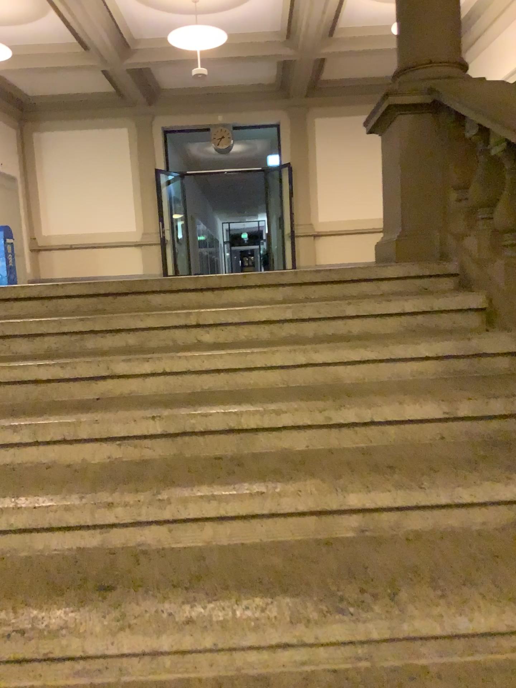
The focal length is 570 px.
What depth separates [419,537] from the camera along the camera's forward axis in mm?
1578

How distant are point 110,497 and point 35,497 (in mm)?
228

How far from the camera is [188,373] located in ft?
7.32

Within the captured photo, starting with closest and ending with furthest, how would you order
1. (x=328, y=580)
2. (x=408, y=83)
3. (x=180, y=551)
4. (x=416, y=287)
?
1. (x=328, y=580)
2. (x=180, y=551)
3. (x=416, y=287)
4. (x=408, y=83)

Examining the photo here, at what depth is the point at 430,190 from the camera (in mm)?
3146

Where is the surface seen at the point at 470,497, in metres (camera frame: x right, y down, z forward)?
(0.59, 0.45, 1.59)

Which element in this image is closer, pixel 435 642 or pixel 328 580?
pixel 435 642

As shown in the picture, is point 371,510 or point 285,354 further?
point 285,354

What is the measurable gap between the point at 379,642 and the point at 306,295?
173 centimetres

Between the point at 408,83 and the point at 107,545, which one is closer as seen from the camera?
the point at 107,545

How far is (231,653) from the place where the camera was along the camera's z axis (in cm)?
130

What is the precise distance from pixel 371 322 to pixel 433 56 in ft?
5.53

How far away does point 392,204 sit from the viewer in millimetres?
3322

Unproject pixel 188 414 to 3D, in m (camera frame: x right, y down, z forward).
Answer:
(-0.24, 0.27, 1.96)

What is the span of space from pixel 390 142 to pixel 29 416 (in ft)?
7.80

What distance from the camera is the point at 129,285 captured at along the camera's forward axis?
115 inches

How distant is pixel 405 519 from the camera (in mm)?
1623

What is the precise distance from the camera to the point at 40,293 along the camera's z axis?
2.94 metres

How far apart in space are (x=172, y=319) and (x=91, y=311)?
0.44 meters

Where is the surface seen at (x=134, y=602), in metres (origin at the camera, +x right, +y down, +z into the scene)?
(-0.29, 0.63, 1.35)

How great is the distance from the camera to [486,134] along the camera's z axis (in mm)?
2715

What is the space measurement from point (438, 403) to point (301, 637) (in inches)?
38.7

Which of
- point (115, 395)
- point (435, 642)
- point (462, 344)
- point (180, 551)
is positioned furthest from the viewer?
point (462, 344)
